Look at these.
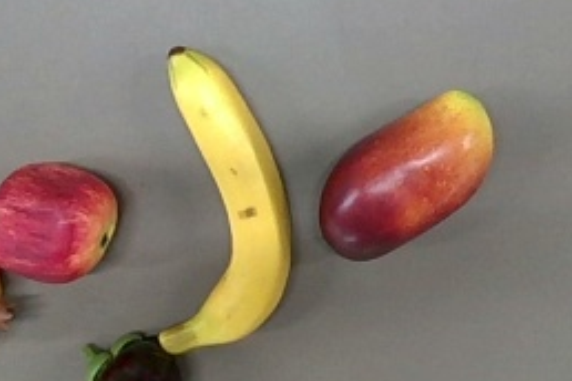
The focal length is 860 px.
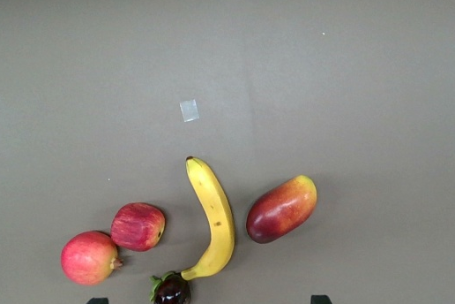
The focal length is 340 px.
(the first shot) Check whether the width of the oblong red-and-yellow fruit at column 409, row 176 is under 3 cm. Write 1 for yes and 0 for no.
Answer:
0
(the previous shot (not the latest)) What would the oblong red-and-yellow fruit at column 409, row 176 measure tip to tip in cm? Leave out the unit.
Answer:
11.7
